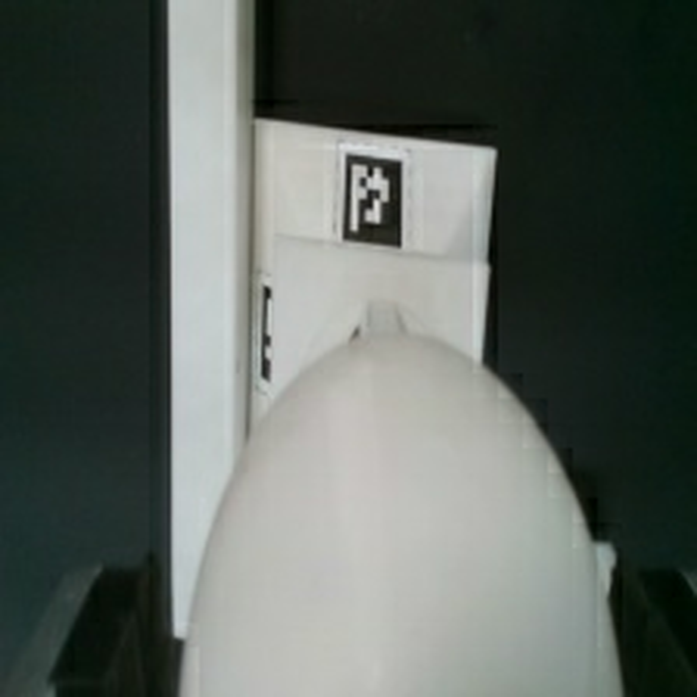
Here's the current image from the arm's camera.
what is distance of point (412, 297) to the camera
Somewhere near 13 cm.
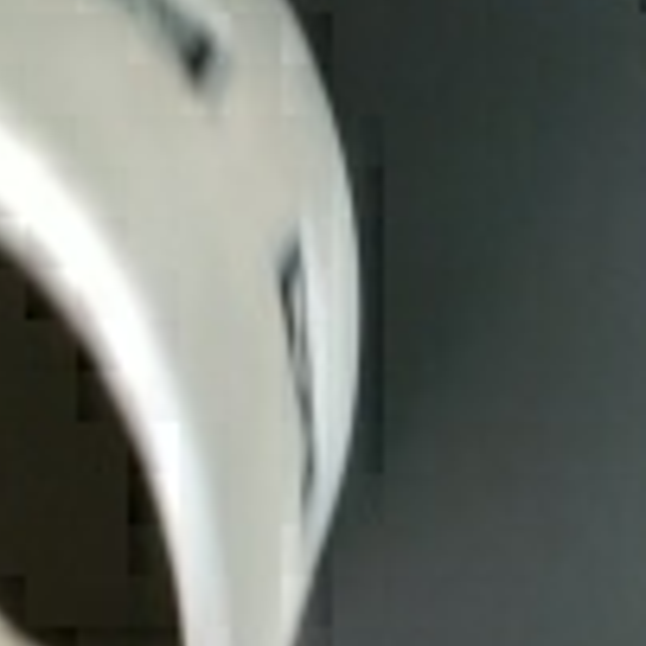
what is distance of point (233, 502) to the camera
Somewhere near 11 cm.
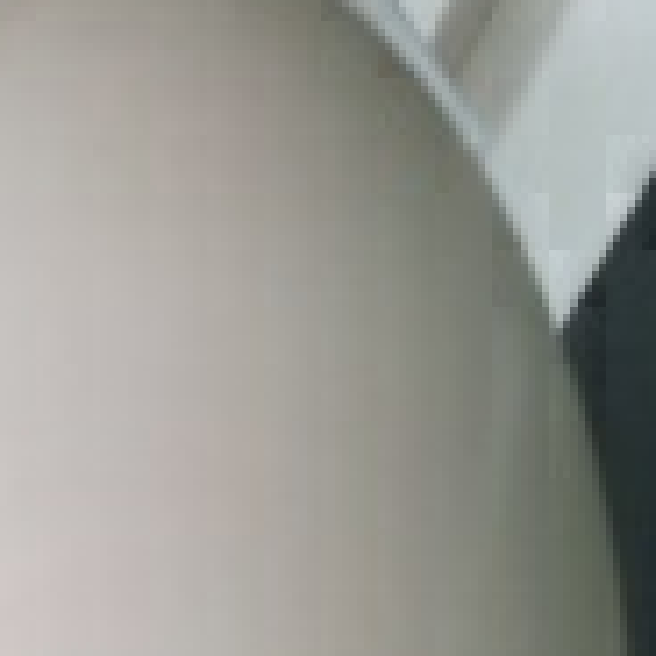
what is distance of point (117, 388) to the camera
Somewhere near 7 cm.
